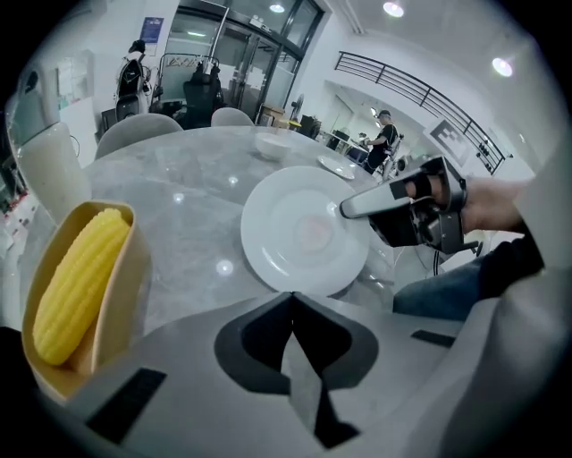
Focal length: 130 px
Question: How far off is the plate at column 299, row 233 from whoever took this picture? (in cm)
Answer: 14.9cm

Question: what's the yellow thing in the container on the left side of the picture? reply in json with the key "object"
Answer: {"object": "corn on the cob"}

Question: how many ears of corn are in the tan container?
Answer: just one

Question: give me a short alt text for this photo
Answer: gripper's view of a table with a white plate and corn

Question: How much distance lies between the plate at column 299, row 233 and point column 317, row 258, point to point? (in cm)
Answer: 3.4cm

